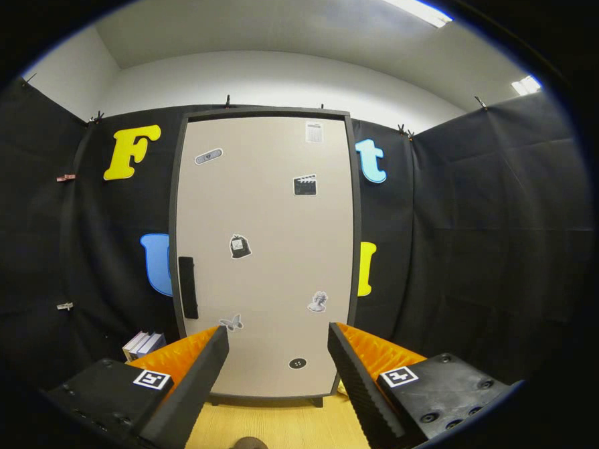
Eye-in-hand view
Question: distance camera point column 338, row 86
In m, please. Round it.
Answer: 1.08

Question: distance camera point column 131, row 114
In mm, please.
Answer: 796

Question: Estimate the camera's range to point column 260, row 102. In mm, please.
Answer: 978

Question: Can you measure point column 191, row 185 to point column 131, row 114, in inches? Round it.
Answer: 40

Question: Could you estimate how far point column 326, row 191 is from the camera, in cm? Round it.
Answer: 42

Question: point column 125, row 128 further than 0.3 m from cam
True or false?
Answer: True

